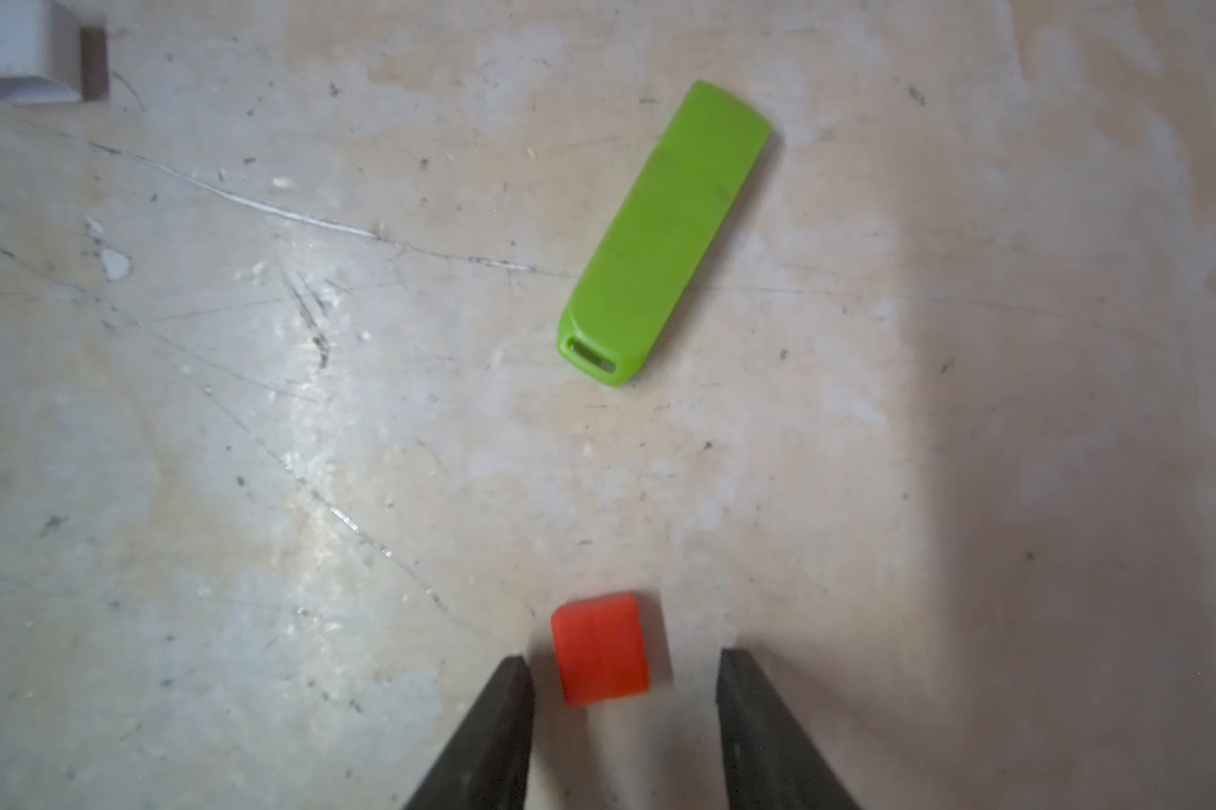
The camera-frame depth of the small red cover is 95 mm.
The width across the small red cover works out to 17 mm.
